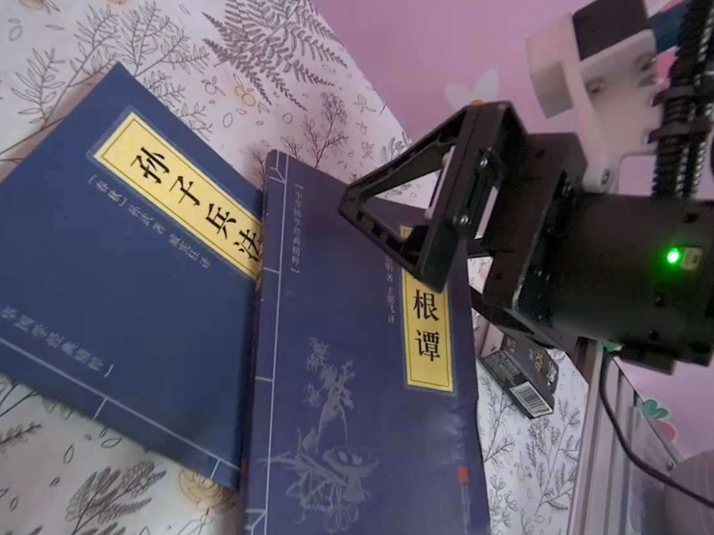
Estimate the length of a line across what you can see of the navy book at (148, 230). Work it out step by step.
True span: about 12.8 cm
Edge pixels: (60, 400), (197, 137)
Span in pixels = sqrt((197 - 60)^2 + (400 - 137)^2) = 297 px
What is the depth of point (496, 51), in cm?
32.9
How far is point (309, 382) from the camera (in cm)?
19.1
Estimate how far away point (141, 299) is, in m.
0.17
